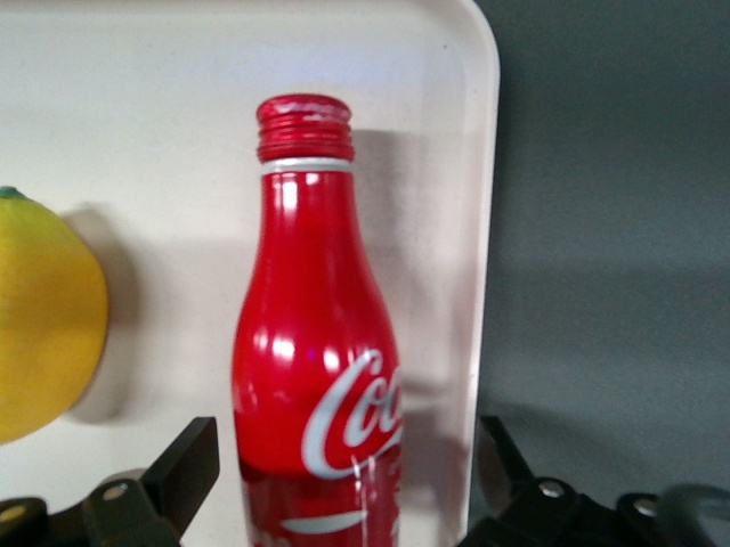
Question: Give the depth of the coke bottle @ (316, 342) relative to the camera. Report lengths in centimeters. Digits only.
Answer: 12.0

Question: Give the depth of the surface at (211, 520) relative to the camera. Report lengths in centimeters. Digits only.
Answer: 17.9

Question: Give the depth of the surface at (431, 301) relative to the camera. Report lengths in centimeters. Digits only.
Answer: 16.6

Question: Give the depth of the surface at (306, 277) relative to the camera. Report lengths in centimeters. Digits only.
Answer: 12.3

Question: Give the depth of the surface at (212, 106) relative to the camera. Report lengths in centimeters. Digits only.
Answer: 16.6

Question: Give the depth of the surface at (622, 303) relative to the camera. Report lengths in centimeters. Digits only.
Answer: 16.0

